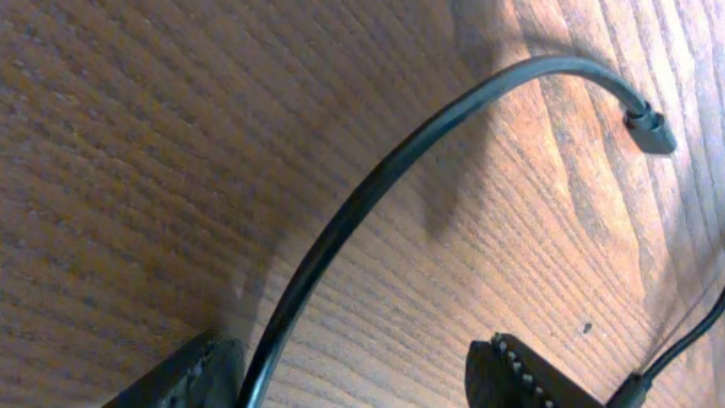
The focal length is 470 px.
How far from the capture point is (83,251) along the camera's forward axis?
7.7 centimetres

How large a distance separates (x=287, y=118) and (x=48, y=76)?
38 mm

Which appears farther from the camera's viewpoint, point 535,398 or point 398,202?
point 398,202

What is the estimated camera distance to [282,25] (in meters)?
0.082

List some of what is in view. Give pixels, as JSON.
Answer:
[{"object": "thin black cable", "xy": [367, 208]}]

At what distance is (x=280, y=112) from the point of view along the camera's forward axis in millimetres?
87

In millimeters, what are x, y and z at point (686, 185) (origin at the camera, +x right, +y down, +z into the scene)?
(131, -8, 190)

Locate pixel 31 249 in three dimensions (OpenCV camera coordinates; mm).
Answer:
(-52, 7, 72)

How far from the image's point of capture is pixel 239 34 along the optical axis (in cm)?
7.9

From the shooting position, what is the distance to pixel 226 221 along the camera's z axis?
8.9 cm

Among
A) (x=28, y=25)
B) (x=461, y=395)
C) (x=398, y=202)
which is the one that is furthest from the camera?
(x=461, y=395)

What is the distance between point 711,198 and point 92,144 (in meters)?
0.238

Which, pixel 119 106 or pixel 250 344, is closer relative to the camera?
pixel 119 106

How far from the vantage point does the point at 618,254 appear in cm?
17.7

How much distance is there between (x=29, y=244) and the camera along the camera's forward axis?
2.84 inches

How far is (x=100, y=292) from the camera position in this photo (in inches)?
3.16

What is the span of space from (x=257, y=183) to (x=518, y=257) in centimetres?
8.8

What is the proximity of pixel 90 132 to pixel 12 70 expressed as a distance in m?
0.013
